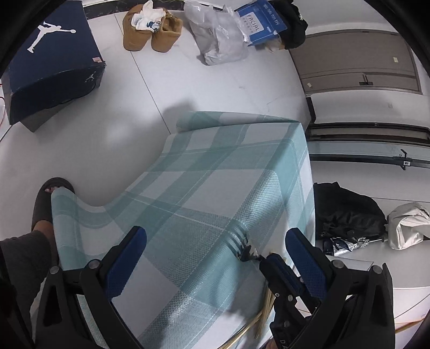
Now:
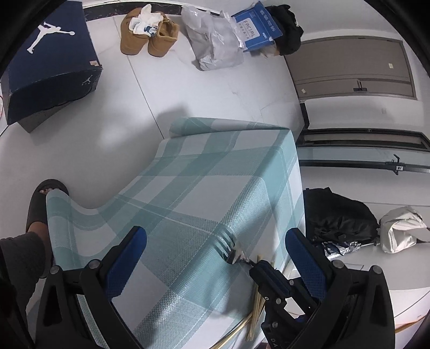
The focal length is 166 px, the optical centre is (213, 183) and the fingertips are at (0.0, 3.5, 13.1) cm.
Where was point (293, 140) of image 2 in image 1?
[303, 133]
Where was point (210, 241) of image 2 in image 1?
[222, 238]
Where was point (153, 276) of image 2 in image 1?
[163, 276]
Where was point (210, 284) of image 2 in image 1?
[221, 283]
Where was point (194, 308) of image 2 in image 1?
[206, 308]
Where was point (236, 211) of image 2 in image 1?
[249, 206]
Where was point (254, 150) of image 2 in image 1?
[265, 143]
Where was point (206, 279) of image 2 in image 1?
[218, 278]
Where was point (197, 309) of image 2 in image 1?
[208, 310]
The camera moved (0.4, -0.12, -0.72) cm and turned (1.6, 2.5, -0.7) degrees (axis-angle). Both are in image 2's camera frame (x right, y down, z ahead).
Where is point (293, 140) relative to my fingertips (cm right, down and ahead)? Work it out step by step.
In image 1: (303, 133)
Lens distortion: too large to triangulate
Depth ≈ 26.1 cm
Right of the camera ≈ 13.9 cm
Down from the camera ≈ -7.4 cm
From the fingertips = (right, down, depth) − fingertips = (13.9, -7.4, 26.1) − (0.0, 3.5, 13.1) = (13.9, -10.9, 13.0) cm
Between the fingers? no
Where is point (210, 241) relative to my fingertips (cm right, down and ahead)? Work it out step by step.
In image 1: (222, 238)
Lens distortion: small
Without the rotation = (222, 238) rotated by (-1.6, -2.5, 0.7) degrees = (214, 243)
Shift in x = 214 − 210 = 4 px, too small to triangulate
Depth ≈ 12.8 cm
Right of the camera ≈ -0.3 cm
Down from the camera ≈ 4.7 cm
From the fingertips = (right, down, depth) − fingertips = (-0.3, 4.7, 12.8) − (0.0, 3.5, 13.1) = (-0.3, 1.2, -0.3) cm
Between the fingers? maybe
